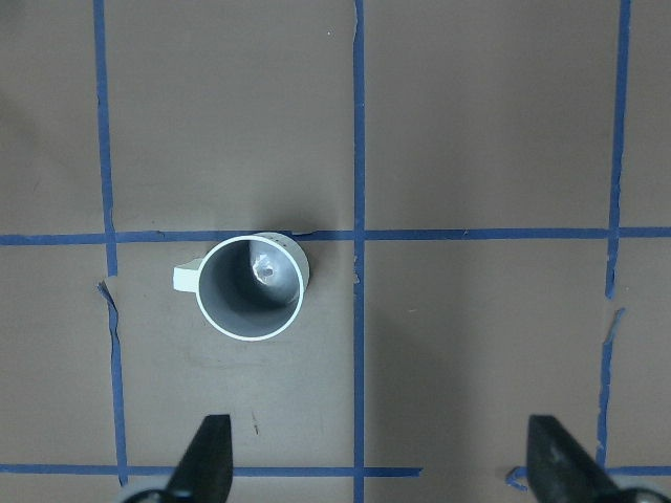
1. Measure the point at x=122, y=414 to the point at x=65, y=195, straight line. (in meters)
approx 0.223 m
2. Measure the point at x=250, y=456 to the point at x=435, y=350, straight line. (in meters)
approx 0.214 m
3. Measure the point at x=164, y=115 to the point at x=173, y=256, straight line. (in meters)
approx 0.132 m
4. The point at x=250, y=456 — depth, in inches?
The depth is 19.2 in.
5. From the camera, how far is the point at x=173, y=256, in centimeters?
Its depth is about 46.9 cm.
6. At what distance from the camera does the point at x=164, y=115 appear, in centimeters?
Estimated at 45.4 cm.
